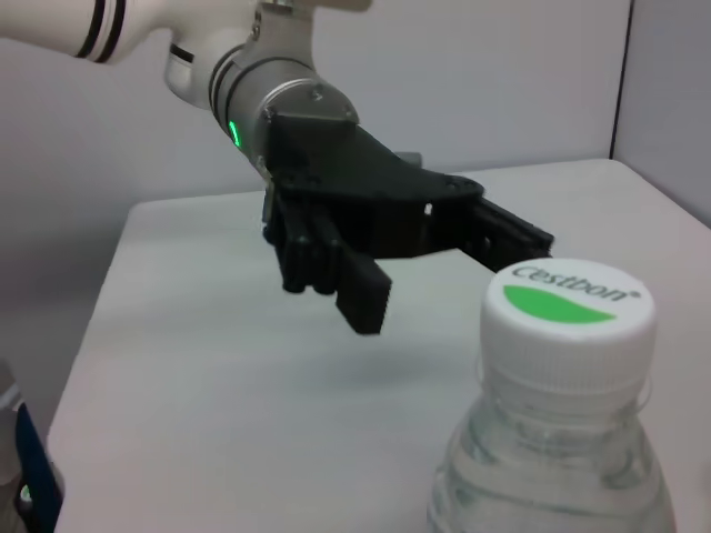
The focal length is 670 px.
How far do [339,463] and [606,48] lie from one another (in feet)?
1.93

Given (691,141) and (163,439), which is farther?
(691,141)

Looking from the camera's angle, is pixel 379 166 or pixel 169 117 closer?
pixel 379 166

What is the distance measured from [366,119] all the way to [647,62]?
1.033 ft

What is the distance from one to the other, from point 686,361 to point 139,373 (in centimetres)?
41.0

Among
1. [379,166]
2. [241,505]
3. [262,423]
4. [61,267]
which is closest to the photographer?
[379,166]

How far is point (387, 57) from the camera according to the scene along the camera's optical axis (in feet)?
2.45

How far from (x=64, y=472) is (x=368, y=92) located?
1.665 feet

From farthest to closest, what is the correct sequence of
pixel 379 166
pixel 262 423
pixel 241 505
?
pixel 262 423, pixel 241 505, pixel 379 166

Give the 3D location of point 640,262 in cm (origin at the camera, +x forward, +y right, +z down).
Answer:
(62.8, 25.7, -0.5)

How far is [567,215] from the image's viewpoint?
0.71 meters

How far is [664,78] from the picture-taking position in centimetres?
72.0

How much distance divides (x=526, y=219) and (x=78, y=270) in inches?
21.02

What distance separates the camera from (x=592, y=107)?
0.81 metres

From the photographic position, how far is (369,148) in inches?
13.85

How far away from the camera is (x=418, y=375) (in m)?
0.50

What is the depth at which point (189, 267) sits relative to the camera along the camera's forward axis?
0.65m

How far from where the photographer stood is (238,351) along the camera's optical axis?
1.757 ft

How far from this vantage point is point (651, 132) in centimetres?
75.9

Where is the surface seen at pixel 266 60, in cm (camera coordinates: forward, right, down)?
(39.9, -5.7, -12.3)

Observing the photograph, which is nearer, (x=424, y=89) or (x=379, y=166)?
(x=379, y=166)

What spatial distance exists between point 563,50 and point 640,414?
1.533 ft

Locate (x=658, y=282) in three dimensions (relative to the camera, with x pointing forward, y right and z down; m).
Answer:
(0.596, 0.260, 0.013)
